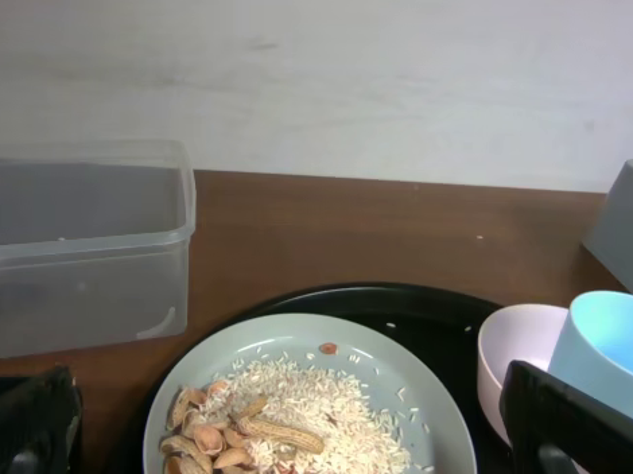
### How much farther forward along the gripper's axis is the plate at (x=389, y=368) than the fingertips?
Approximately 0.167 m.

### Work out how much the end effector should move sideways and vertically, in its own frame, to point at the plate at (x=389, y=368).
You'd move 0.069 m right and 0.151 m down.

